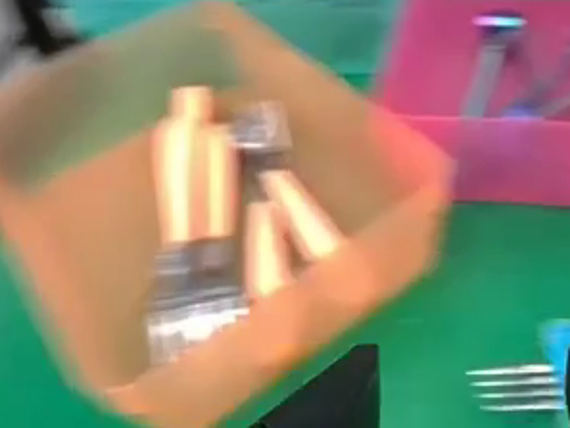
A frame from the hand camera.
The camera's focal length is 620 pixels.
Looking through the camera, the spot at [463, 20] is about 0.487 metres away.
In the comparison between the spot at [208, 47] and the spot at [16, 290], the closer to the camera is the spot at [16, 290].
From the viewpoint of this photo, the spot at [152, 246] is 0.391 metres away.
As the crow flies, the spot at [118, 252] to the spot at [152, 246] is 0.020 metres.
The spot at [100, 108] sits 0.446 metres from the camera.
Judging by eye, the spot at [281, 25] is 0.458 metres from the camera.
